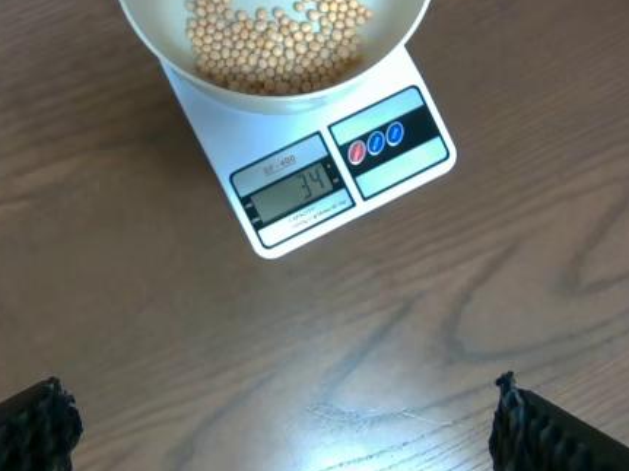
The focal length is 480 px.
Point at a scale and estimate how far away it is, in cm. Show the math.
Position in the image: (313, 166)
Endpoints: (213, 166), (413, 66)
Size in the image = sqrt((413 - 213)**2 + (166 - 66)**2) = 224 px
True size ~ 14.9 cm
Distance = focal length * true size / size in the image = 480 * 14.9 / 224 = 31.9 cm
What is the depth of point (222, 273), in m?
0.324
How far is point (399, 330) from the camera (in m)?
0.322
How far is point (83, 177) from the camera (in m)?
0.329
